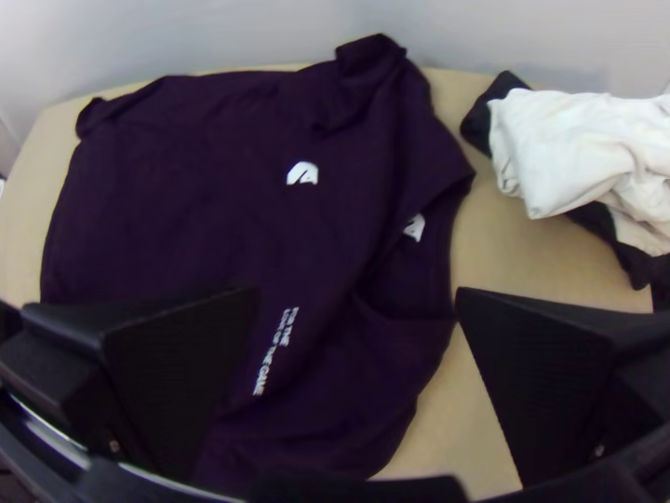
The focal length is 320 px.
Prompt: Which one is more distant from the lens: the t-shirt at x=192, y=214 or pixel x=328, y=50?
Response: I think pixel x=328, y=50.

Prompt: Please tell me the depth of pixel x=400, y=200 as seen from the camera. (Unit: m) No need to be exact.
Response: Maybe 0.31 meters.

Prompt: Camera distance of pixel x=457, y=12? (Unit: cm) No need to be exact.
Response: Pixel x=457, y=12 sits about 35 centimeters away.

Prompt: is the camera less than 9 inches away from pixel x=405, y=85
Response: no

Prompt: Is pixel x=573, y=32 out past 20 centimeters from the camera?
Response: yes

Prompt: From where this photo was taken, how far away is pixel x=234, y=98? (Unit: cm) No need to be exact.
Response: That's 39 centimeters.

